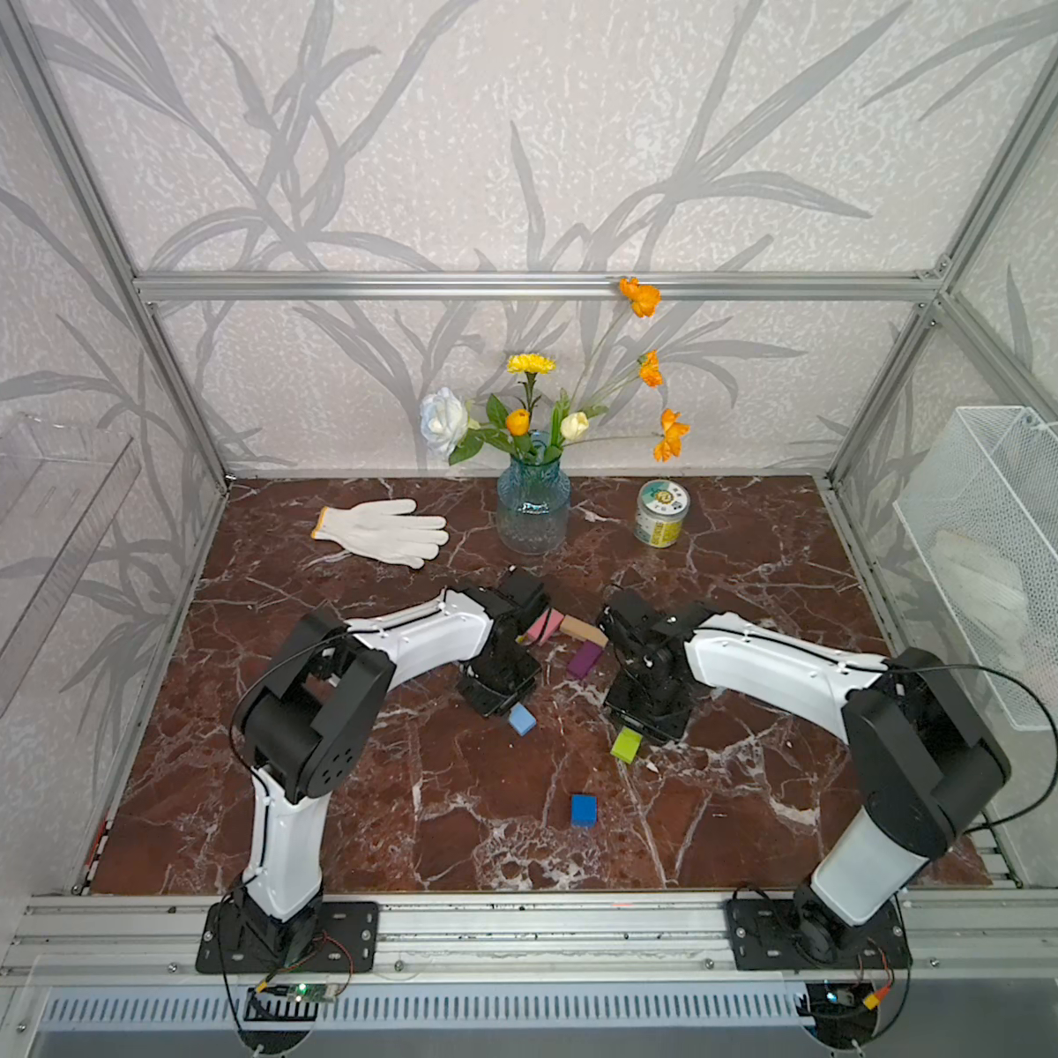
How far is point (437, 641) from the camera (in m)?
0.618
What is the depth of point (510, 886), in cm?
79.1
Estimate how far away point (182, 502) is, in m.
1.152
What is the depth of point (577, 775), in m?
0.879
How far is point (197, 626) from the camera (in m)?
1.027
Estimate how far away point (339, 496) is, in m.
1.205
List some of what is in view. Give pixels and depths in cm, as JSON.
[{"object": "dark blue cube block", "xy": [585, 810], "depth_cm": 84.7}, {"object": "blue glass vase", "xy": [534, 499], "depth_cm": 103.4}, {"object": "aluminium front rail", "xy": [424, 935], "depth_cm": 76.5}]
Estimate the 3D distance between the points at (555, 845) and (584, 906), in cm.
7.4
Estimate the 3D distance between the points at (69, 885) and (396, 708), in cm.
46.2
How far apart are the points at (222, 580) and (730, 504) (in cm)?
90.2
